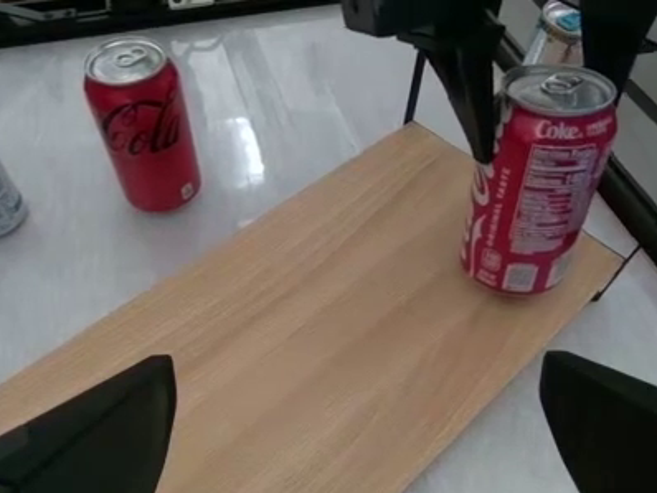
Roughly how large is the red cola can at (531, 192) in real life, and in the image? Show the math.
Real size ≈ 13.1 cm
Endpoints: (501, 291), (572, 66)
Size in pixels = √((572 − 501)² + (291 − 66)²) = 236 px
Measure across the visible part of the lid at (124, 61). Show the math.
Real size ≈ 5.4 cm
Endpoints: (86, 61), (165, 61)
Size in pixels = 165 − 86 = 79 px
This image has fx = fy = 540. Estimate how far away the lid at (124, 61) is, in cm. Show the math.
Depth = focal length × real size / size in pixels = 540 × 5.4 / 79 = 36.9 cm
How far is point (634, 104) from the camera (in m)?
1.882
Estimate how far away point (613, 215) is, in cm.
45.5
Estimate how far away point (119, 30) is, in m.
0.621
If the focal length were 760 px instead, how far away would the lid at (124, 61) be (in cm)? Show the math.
Depth = focal length × real size / size in pixels = 760 × 5.4 / 79 = 51.9 cm
